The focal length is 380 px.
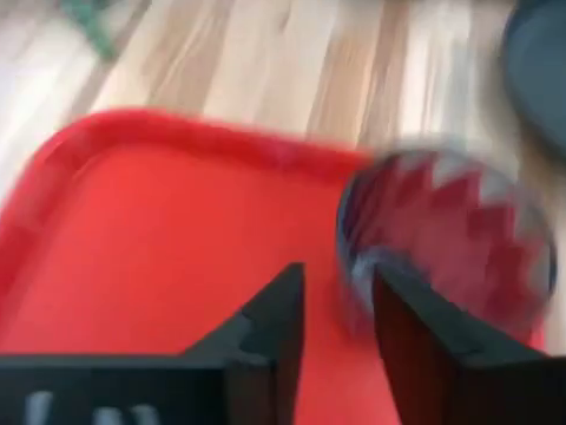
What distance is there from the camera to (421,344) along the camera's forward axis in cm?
7.0

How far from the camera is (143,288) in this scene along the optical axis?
0.24m

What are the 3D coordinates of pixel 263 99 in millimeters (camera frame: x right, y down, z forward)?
(-15, -88, 302)

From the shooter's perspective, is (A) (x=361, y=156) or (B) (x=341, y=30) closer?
(A) (x=361, y=156)

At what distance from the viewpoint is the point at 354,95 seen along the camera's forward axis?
11.98 inches

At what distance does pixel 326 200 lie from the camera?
0.27 meters

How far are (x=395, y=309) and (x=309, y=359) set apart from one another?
0.16 meters

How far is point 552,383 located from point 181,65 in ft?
1.08

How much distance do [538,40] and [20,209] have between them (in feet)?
1.34

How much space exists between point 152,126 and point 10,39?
16.4 centimetres

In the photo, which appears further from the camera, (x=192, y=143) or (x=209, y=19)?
(x=209, y=19)

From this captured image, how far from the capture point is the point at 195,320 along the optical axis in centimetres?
23.4

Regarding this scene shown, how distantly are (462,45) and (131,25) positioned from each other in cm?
28.8

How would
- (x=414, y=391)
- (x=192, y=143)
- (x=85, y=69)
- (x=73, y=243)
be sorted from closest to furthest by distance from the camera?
(x=414, y=391) < (x=73, y=243) < (x=192, y=143) < (x=85, y=69)

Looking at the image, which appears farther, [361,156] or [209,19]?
[209,19]

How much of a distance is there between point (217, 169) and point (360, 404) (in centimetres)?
17.8

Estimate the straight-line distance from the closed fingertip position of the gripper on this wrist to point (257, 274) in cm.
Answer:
14.2

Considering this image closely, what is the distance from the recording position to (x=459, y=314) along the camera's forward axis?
0.233 feet

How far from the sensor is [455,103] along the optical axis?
300 mm

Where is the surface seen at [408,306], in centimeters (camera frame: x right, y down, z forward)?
(2.5, 1.9, 7.6)

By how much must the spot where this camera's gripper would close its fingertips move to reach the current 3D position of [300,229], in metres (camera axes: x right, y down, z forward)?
(-0.004, -0.008, 0.149)

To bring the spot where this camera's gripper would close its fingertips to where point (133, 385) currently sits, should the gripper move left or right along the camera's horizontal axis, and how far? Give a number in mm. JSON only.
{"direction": "left", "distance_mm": 30}

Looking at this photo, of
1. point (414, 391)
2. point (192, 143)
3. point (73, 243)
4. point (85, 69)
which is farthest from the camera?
point (85, 69)

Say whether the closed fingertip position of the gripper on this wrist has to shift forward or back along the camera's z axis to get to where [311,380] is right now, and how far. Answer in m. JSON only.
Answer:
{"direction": "forward", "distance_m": 0.111}

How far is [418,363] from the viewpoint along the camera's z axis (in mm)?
72

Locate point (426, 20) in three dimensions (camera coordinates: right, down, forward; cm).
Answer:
(12.9, -17.2, 33.7)

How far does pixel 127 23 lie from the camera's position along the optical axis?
0.34 meters
